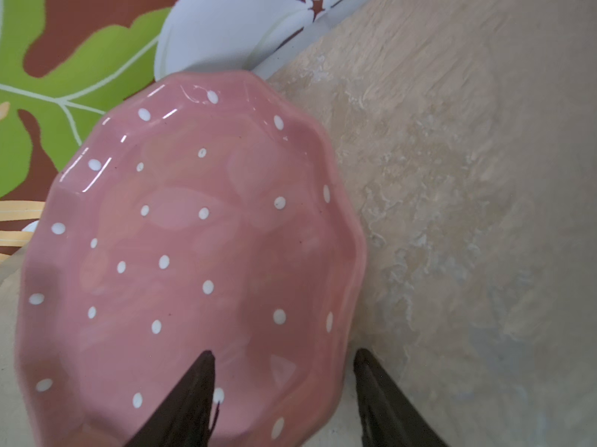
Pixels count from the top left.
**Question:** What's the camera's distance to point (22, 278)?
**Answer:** 14.1 centimeters

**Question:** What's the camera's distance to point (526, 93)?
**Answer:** 11.4 centimeters

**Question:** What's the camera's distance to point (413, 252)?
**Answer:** 11.2 centimeters

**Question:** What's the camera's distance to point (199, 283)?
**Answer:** 13.3 centimeters

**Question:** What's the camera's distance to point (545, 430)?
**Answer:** 9.0 centimeters

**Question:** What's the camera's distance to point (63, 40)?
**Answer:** 12.2 centimeters

